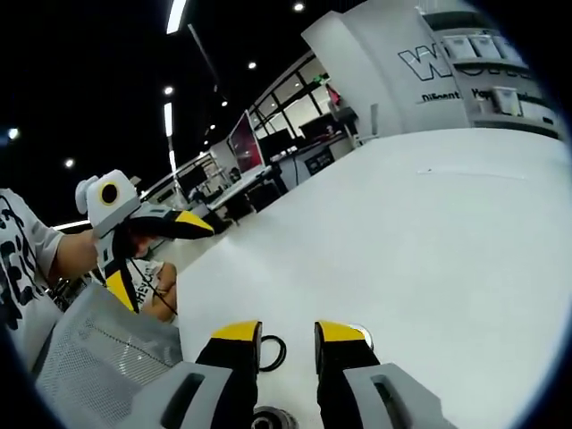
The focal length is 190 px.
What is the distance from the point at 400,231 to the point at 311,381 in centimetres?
21.8

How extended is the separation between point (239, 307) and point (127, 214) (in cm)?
20.8

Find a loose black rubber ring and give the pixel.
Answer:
(273, 351)

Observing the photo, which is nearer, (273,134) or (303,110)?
(273,134)

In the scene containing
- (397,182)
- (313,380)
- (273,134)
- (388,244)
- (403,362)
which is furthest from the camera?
(273,134)

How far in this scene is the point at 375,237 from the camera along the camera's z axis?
25.3 cm

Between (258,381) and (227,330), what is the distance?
10.8 cm

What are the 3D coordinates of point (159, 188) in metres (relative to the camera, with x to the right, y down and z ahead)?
(-3.257, -1.030, 3.940)

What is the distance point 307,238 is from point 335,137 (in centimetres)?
204.8

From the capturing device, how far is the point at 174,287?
28.87 inches

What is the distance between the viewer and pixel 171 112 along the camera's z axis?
203.7 cm

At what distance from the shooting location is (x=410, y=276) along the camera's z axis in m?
0.17

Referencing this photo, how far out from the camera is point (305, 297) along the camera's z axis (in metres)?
0.22

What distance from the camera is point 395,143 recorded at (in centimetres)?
67.5

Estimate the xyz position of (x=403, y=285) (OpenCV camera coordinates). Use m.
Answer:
(0.120, 0.059, 0.164)

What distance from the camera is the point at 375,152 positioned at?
26.58 inches

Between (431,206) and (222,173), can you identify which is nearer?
(431,206)

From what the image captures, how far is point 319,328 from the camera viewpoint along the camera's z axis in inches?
3.73
